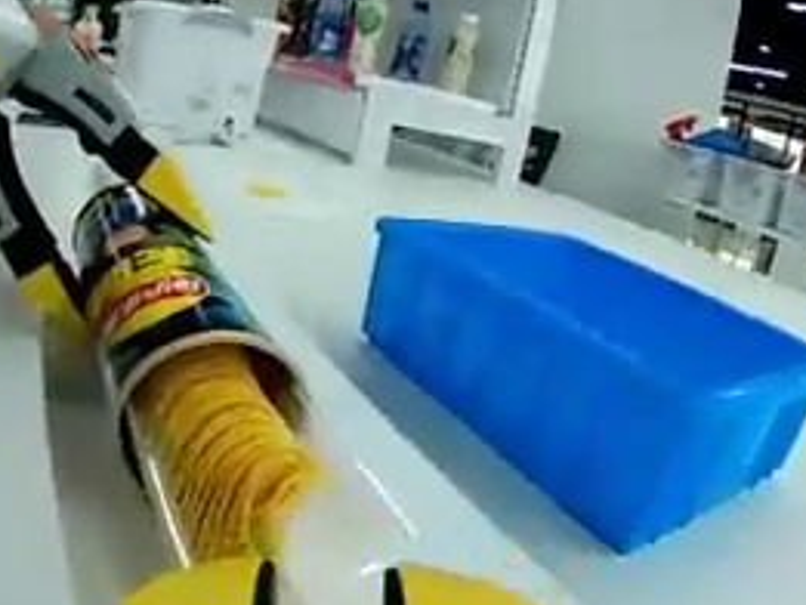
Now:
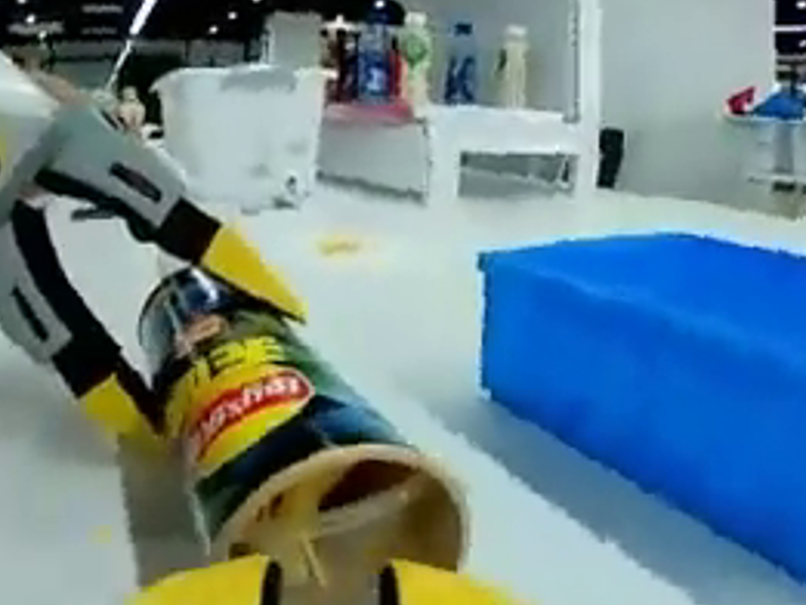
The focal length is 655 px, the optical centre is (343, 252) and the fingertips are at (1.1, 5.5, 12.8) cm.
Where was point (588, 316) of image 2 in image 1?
[462, 288]
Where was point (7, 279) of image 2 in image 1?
out of view
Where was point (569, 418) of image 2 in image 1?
[430, 368]
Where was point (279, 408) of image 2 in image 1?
[181, 300]
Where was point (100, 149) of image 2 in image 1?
[68, 73]
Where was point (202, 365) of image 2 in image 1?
[125, 263]
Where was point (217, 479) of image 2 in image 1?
[123, 345]
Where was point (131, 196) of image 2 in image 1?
[88, 115]
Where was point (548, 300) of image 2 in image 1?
[430, 268]
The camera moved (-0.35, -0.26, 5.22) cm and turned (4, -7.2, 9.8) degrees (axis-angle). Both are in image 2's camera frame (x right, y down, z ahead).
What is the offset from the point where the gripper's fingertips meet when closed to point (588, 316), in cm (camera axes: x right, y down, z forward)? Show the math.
Match in image 1: (462, 288)
Lens distortion: too large to triangulate
Depth by eye ≈ 25.5 cm
Right of the camera ≈ 10.0 cm
Down from the camera ≈ 2.6 cm
Offset = (right, down, depth) - fingertips = (10.0, 2.6, 25.5) - (1.1, 5.5, 12.8) = (8.9, -2.9, 12.7) cm
Would closing now pinch that exact spot? no
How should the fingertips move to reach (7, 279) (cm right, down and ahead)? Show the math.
Match in image 1: out of view, so can't triangulate
Depth by eye ≈ 25.8 cm
Right of the camera ≈ -14.6 cm
Down from the camera ≈ 1.2 cm
Offset = (right, down, depth) - fingertips = (-14.6, 1.2, 25.8) - (1.1, 5.5, 12.8) = (-15.7, -4.3, 13.0) cm
Would closing now pinch that exact spot? no
